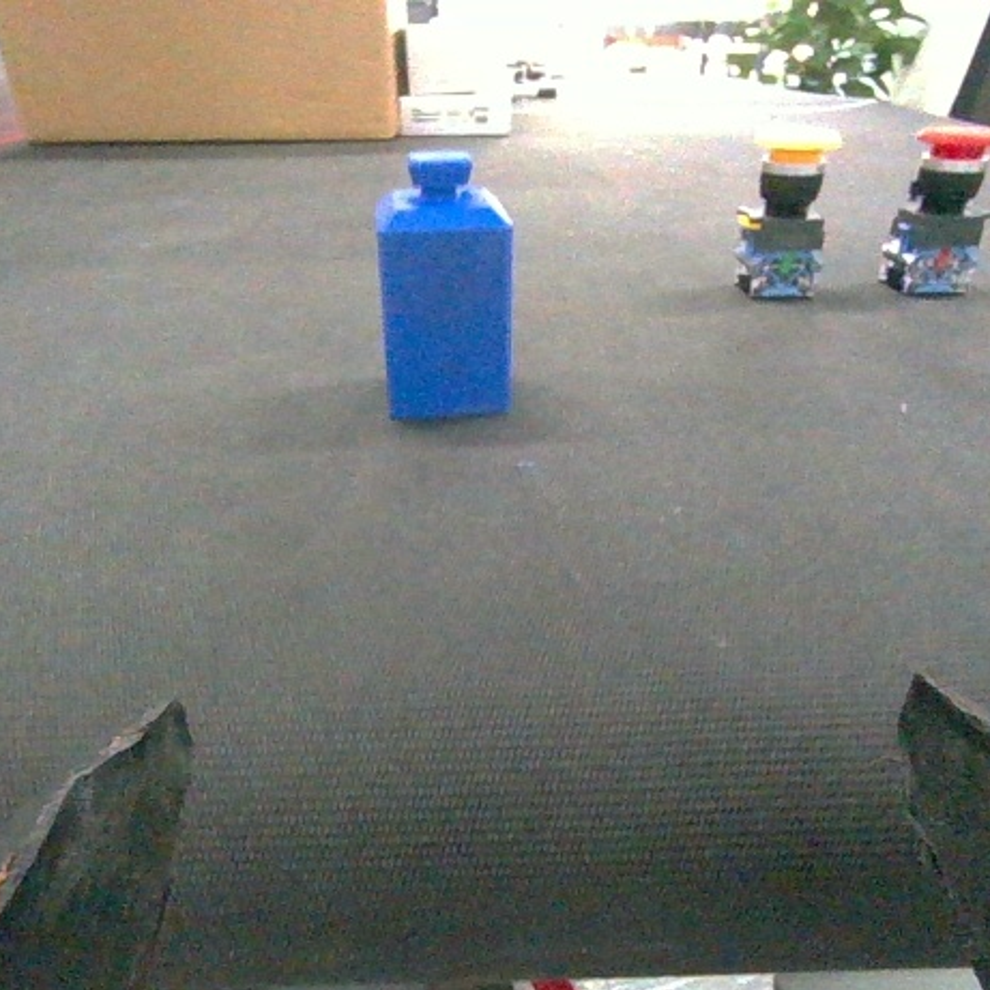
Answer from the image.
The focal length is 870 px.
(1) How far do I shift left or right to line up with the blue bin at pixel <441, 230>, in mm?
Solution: Left 16 mm.
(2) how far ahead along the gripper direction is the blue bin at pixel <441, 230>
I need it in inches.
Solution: 8.9 in.
